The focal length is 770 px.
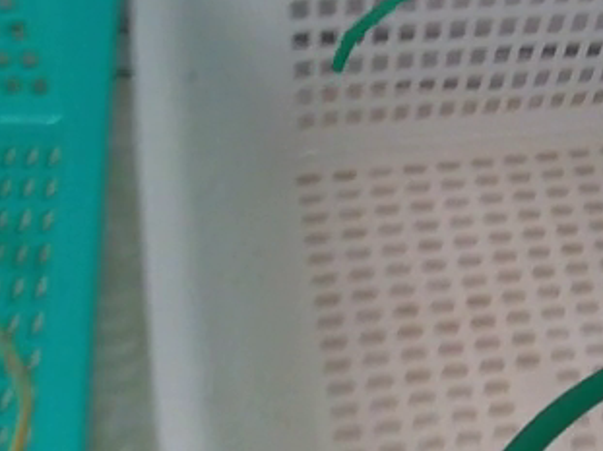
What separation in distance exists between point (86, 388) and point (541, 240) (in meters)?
0.205

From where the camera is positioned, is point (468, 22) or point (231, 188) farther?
point (468, 22)

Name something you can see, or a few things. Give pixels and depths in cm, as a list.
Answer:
- white basket (165, 326): 21.2 cm

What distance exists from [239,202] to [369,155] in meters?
0.088

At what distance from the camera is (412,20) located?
0.981ft

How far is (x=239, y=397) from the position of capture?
231mm

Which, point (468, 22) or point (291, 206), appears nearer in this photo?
point (468, 22)

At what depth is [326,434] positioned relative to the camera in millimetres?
295

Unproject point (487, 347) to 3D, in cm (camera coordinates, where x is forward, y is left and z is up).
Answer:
(30.9, -7.7, -5.1)

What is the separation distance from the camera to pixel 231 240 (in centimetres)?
25.8

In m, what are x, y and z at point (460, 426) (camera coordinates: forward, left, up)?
(0.295, -0.063, -0.081)

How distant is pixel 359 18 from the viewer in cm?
29.7

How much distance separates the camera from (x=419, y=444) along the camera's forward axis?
29.2cm

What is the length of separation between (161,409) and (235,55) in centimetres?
13.5

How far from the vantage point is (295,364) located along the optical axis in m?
0.299

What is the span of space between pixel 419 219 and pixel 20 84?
6.91 inches

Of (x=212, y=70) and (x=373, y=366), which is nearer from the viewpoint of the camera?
(x=212, y=70)

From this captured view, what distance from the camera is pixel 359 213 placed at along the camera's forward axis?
0.335m
